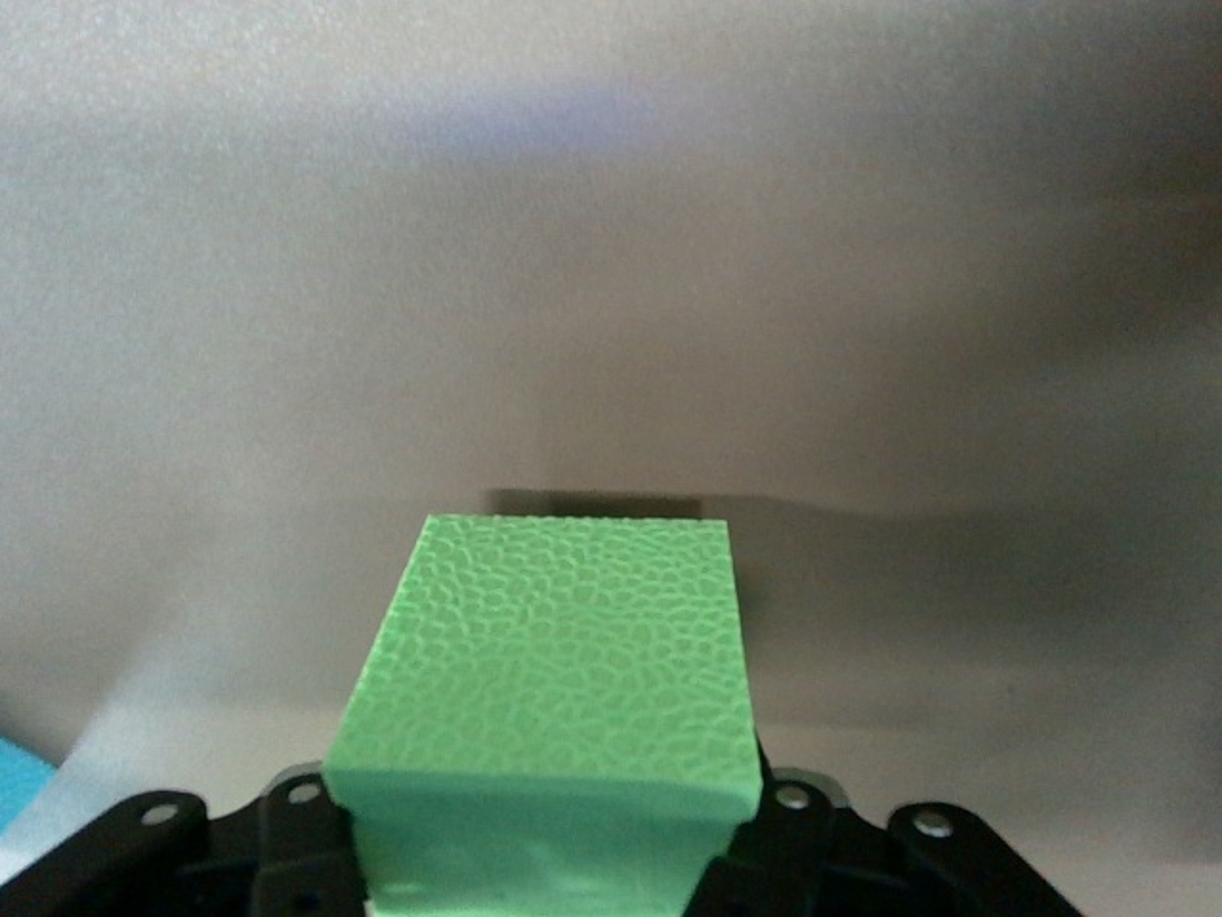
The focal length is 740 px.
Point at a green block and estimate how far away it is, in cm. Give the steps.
Position in the image: (541, 755)
Endpoints: (344, 716), (751, 716)
Span in the image = 751 - 344 = 407 px
Physical span ≈ 5.9 cm
Depth = focal length * physical span / span in the image = 740 * 5.9 / 407 = 10.7 cm
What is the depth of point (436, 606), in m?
0.125
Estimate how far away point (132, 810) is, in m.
0.105
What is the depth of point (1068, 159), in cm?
12.1
